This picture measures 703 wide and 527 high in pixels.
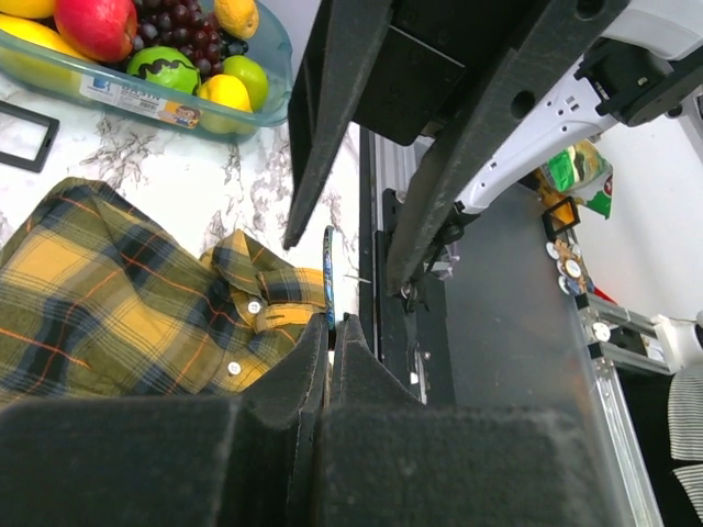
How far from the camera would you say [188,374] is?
37.0 cm

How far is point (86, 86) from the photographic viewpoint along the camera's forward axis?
46.0 cm

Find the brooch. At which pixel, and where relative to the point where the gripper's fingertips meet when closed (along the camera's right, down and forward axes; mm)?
(328, 275), offset (-1, -17, -17)

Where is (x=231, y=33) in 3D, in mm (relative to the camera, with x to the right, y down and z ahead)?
(-174, -331, 600)

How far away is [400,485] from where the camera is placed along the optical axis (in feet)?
0.099

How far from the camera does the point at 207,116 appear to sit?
1.718ft

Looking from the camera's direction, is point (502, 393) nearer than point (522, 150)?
No

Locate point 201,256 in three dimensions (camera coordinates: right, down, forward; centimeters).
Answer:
(-16.7, -1.3, 46.9)

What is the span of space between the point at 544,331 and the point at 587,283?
228 millimetres

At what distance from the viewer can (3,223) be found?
0.403 m

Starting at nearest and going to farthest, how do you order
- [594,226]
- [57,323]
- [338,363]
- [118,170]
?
1. [338,363]
2. [57,323]
3. [118,170]
4. [594,226]

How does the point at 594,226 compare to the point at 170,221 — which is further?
the point at 594,226

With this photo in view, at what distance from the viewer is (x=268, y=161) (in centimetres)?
61.9

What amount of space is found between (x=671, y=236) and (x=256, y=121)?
1.064m

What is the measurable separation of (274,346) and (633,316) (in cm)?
90.3

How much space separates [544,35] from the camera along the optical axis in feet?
0.439

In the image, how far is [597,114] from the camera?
1.444 feet

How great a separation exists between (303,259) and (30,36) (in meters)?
0.374
